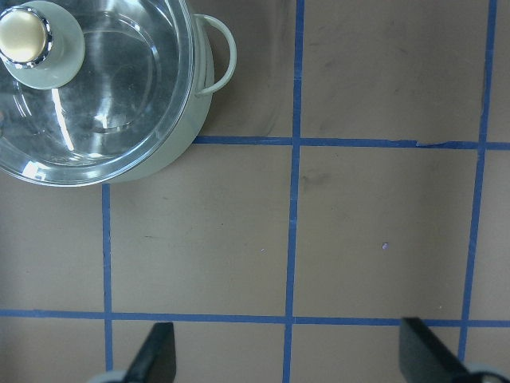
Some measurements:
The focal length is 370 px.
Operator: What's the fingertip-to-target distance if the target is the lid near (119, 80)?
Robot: The lid near (119, 80) lies roughly 31.2 centimetres from the fingertips.
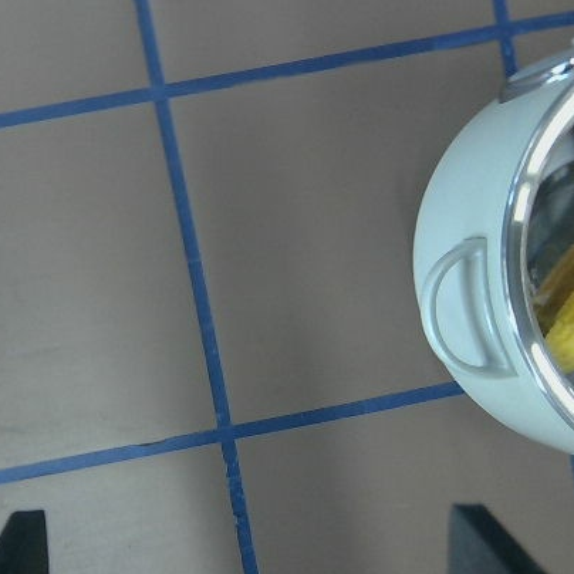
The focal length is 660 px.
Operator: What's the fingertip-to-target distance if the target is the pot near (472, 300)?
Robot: The pot near (472, 300) lies roughly 23.2 centimetres from the fingertips.
